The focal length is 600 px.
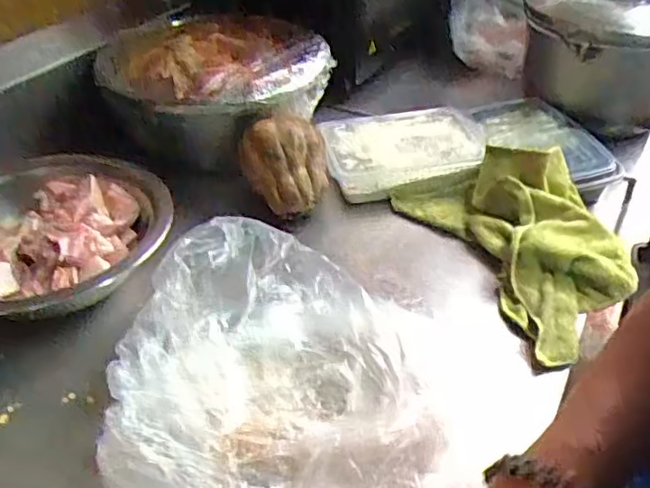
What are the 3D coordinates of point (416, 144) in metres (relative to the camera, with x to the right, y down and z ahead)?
(0.112, -0.121, 0.733)

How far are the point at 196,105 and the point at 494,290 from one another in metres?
0.372

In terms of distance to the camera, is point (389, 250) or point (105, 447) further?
point (389, 250)

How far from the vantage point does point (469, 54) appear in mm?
977

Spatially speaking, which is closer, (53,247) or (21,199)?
(53,247)

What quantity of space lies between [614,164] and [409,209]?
0.244m

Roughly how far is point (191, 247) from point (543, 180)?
0.384 meters

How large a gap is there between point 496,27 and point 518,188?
418 millimetres

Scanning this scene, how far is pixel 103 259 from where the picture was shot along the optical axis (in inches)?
22.40

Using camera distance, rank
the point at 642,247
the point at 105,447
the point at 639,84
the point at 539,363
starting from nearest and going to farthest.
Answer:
1. the point at 105,447
2. the point at 539,363
3. the point at 639,84
4. the point at 642,247

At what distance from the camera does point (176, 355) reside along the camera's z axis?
0.496 meters

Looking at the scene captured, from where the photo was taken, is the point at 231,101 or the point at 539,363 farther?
the point at 231,101

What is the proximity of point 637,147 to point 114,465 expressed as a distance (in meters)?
0.764

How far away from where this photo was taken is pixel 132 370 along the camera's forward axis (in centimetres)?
46.4

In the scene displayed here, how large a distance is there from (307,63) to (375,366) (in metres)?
0.399

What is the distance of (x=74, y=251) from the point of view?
562 millimetres

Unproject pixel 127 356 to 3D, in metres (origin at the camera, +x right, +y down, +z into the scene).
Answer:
(-0.156, 0.089, 0.476)

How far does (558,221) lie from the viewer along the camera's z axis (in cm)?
62.6

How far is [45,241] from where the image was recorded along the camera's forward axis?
55.8 centimetres

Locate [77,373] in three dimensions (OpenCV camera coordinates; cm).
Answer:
(-21.7, 11.4, 53.1)

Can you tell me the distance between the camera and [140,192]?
63.9 cm

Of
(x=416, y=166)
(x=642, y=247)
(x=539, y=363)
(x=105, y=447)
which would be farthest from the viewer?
(x=642, y=247)

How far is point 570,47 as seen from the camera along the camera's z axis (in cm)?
75.5
